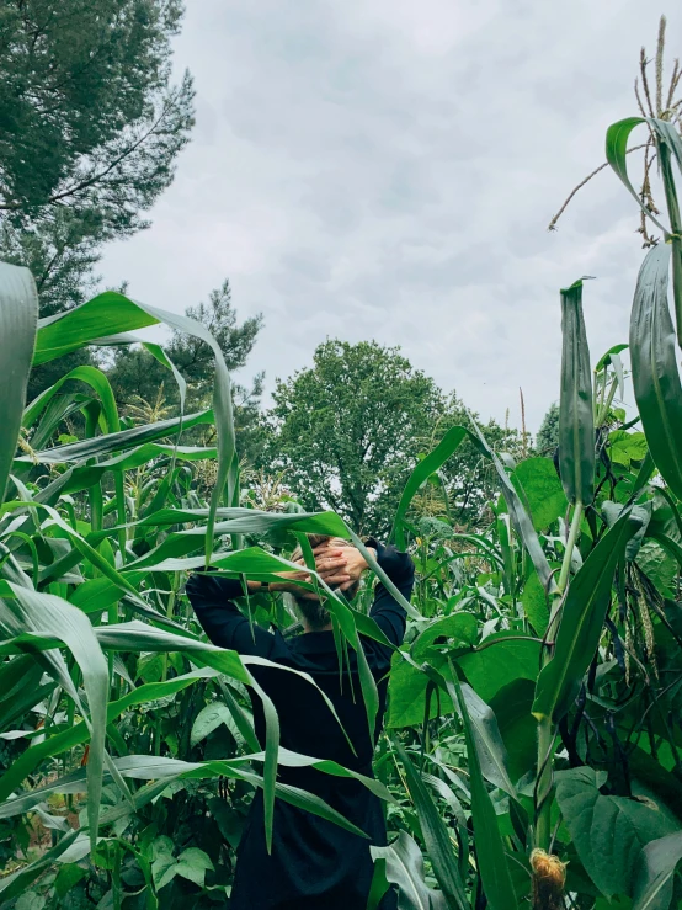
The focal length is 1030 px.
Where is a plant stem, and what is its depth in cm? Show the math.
Position in the image: (545, 722)
Edge pixels: (538, 847), (577, 503)
Apparent span = sqrt((577 - 538)^2 + (847 - 503)^2) = 346 px
Real span ≈ 53.0 cm
Depth = focal length * real span / apparent span = 1030 * 53.0 / 346 = 157.8 cm
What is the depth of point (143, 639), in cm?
156.7
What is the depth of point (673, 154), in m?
1.436
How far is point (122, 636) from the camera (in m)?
1.569
